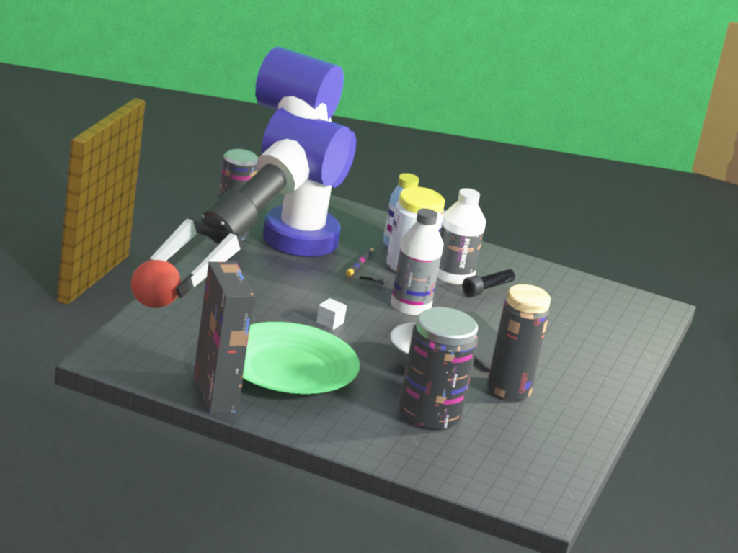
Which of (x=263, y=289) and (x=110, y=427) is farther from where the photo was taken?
(x=110, y=427)

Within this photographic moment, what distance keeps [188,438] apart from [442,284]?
53.72 inches

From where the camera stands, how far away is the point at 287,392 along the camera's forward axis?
2.526 m

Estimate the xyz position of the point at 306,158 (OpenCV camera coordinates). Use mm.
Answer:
(-86, -163, 2692)

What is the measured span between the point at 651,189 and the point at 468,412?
3.225 metres

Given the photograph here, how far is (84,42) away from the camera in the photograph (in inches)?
226.87

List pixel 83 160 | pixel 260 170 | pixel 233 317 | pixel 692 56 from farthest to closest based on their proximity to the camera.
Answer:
pixel 692 56 → pixel 83 160 → pixel 260 170 → pixel 233 317

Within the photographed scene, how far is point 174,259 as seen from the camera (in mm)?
4855

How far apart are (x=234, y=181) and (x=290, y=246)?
0.130 meters

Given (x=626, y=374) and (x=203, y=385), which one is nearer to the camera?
(x=203, y=385)

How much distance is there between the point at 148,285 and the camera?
252.0 centimetres

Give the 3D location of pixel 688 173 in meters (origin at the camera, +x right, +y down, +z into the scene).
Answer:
(0.964, -0.310, 5.853)

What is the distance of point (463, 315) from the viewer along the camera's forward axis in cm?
252.9

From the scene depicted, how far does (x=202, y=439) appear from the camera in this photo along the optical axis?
4145 mm

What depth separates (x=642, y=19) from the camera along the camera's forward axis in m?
5.652

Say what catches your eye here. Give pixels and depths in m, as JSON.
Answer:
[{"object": "bottle", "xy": [417, 265], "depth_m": 2.776}]

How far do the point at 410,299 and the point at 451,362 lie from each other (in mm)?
327

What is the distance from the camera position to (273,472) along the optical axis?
13.368ft
